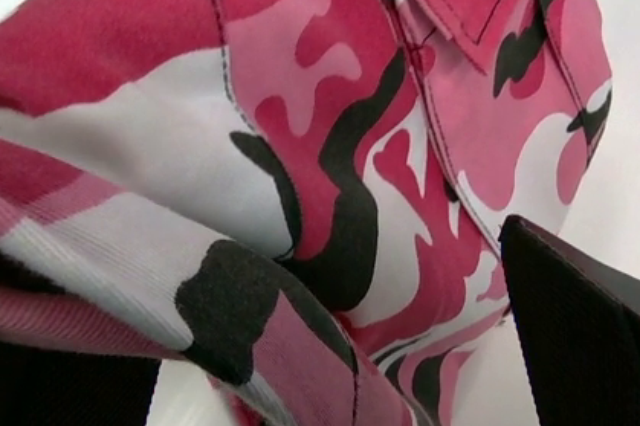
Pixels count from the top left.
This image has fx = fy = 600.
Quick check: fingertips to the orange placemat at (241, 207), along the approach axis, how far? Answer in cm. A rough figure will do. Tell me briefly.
This photo doesn't show any orange placemat.
